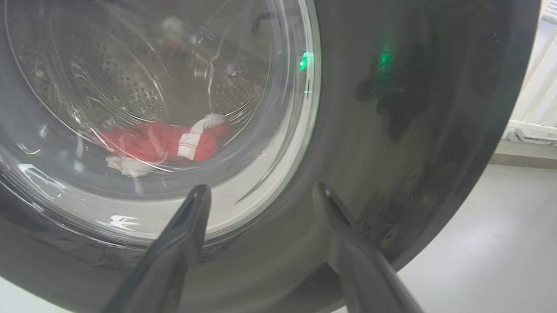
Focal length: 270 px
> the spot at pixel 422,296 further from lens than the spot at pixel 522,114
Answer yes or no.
no
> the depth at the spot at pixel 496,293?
approximately 26.8 inches
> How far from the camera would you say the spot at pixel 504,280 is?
approximately 28.6 inches
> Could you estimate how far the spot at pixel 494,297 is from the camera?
approximately 26.4 inches
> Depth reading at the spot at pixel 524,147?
approximately 57.5 inches
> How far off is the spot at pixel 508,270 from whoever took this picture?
approximately 29.9 inches
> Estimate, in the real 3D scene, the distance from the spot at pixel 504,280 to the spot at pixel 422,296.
approximately 11.2 inches
